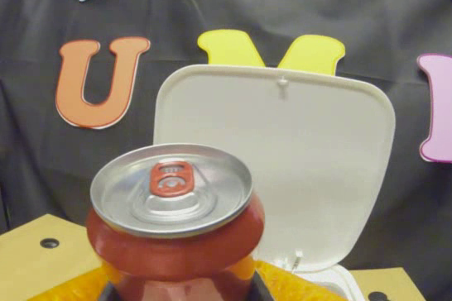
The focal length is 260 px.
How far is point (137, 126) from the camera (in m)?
0.68
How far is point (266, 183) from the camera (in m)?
0.20
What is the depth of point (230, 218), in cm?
7.9
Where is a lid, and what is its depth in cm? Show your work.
Position in the image: (172, 190)
Edge pixels: (91, 191), (251, 191)
Span in the image = 251 - 91 = 160 px
True span: about 5.6 cm
Depth = focal length * true span / span in the image = 260 * 5.6 / 160 = 9.1 cm
